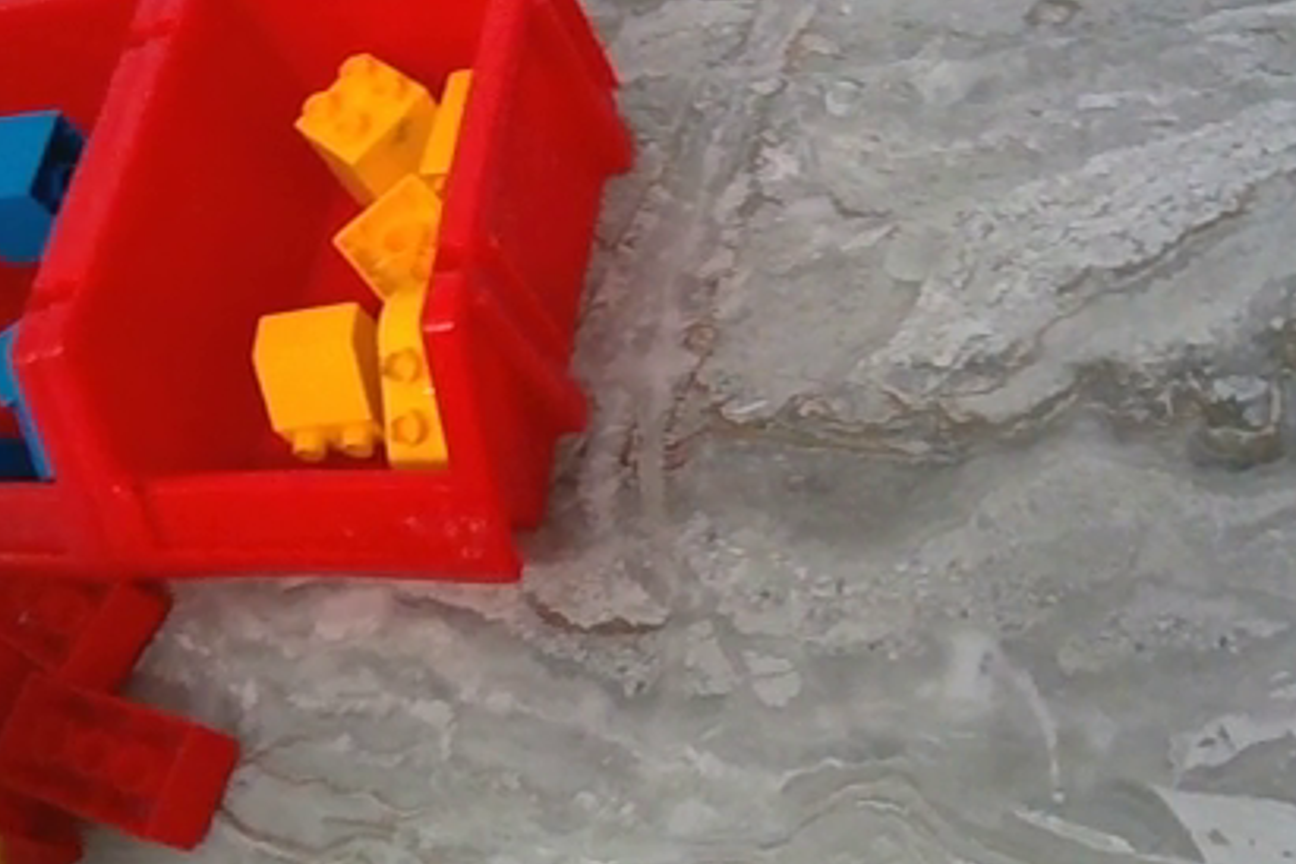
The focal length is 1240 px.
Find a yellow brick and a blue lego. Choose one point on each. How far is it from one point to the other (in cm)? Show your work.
Yellow brick: pixel (370, 121), depth ≈ 35.9 cm
Blue lego: pixel (14, 162), depth ≈ 36.7 cm
Offset across the image ≈ 11.0 cm
Depth offset = 36.7 - 35.9 = 0.8 cm
Straight-line distance = sqrt(offset across the image^2 + depth offset^2) = sqrt(11.0^2 + 0.8^2) = 11.0 cm
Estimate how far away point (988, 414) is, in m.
0.31
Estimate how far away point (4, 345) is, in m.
0.38
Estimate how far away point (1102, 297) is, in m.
0.31
